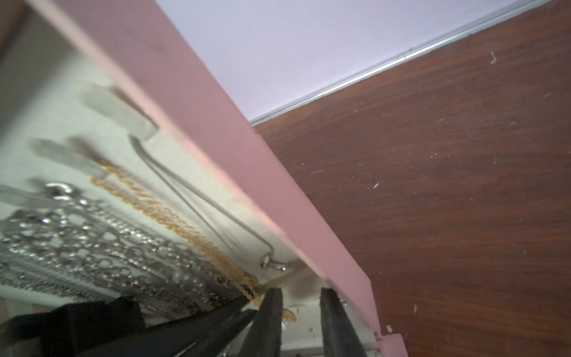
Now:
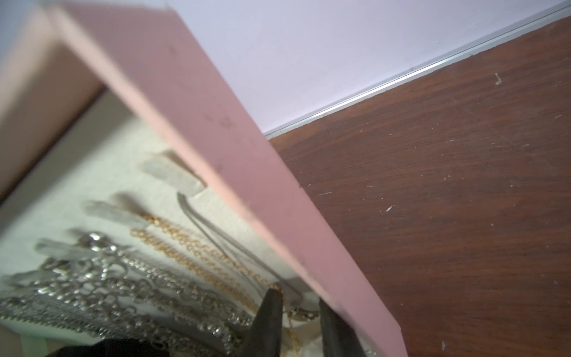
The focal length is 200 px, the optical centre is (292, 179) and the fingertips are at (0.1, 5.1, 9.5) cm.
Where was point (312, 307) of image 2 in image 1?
[283, 259]
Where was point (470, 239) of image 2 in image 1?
[449, 213]
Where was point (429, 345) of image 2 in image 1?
[402, 308]
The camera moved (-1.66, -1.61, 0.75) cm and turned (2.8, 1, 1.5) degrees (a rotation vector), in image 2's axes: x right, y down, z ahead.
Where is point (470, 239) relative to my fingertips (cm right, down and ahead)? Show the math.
Same point in image 1: (449, 213)
Lens distortion: small
Without the rotation = (449, 213) rotated by (-2.8, -1, -1.5) degrees = (446, 219)
Disparity in x = 446 − 470 = -24 px
Pixels from centre = 446 − 292 = 154 px
Depth = (focal length × move right − pixels from centre × move ahead) / disparity = (200 × (-1.66) − 154 × 0.75) / (-24) = (-332 − 115.5) / (-24) = -447.5 / (-24) = 18.6 cm
Right of the camera ≈ 16.5 cm
Down from the camera ≈ 5.3 cm
Offset = (right, down, depth) − fingertips = (16.5, 5.3, 18.6) − (0.1, 5.1, 9.5) = (16.4, 0.2, 9.1) cm
Would closing now pinch that exact spot? no
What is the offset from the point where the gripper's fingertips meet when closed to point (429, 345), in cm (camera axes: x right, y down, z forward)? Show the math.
Same point in image 1: (402, 308)
Lens distortion: small
Without the rotation = (402, 308) rotated by (-2.8, -1, -1.5) degrees = (405, 318)
Disparity in y = 318 − 345 = -27 px
Pixels from centre = 318 − 179 = 139 px
Depth = (focal length × move down − pixels from centre × move ahead) / disparity = (200 × (-1.61) − 139 × 0.75) / (-27) = (-322 − 104.25) / (-27) = -426.25 / (-27) = 15.8 cm
Right of the camera ≈ 10.8 cm
Down from the camera ≈ 12.3 cm
Offset = (right, down, depth) − fingertips = (10.8, 12.3, 15.8) − (0.1, 5.1, 9.5) = (10.7, 7.2, 6.3) cm
Would closing now pinch that exact spot? no
